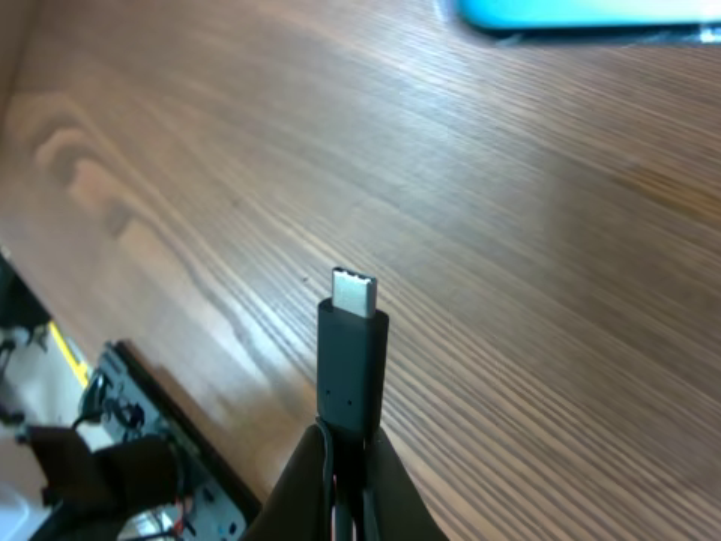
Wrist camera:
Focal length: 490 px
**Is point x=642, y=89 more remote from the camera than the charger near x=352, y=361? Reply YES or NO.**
YES

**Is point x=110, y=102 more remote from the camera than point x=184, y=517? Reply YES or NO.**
YES

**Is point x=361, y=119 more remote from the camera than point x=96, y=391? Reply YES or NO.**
NO

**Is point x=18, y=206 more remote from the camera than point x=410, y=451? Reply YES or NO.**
YES

